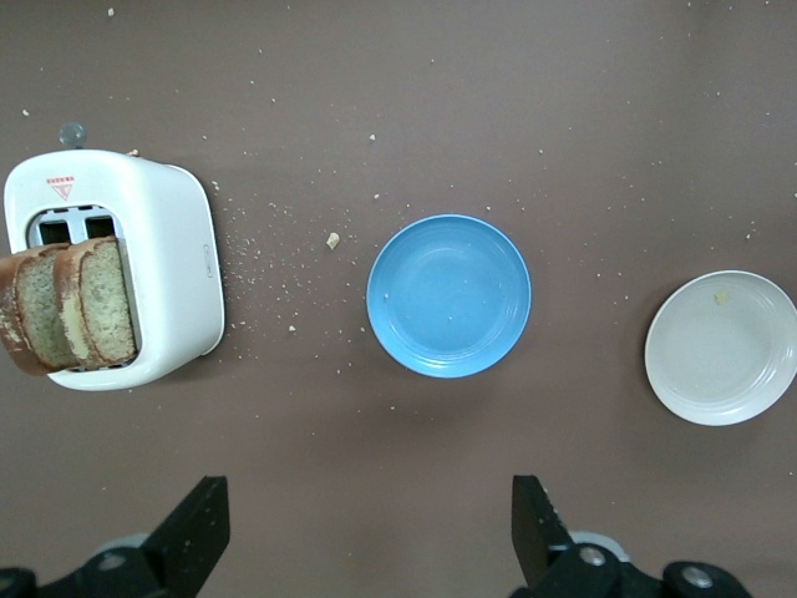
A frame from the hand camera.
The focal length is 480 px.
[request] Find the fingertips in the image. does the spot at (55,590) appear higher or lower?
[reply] The spot at (55,590) is lower in the image.
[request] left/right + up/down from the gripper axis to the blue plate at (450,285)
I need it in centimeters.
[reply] To center the blue plate at (450,285) on the tool axis, the gripper moves 6.8 centimeters to the right and 4.7 centimeters up.
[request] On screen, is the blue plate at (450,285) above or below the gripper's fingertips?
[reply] In the picture, the blue plate at (450,285) is above the gripper's fingertips.
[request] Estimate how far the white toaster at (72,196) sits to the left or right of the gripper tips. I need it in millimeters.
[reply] Roughly 283 millimeters to the left for the white toaster at (72,196).
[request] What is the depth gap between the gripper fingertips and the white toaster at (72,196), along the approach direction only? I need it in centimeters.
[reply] Looks like 27.3 centimeters.
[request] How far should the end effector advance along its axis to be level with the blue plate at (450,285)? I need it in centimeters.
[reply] 43.7 centimeters in the pointing direction.
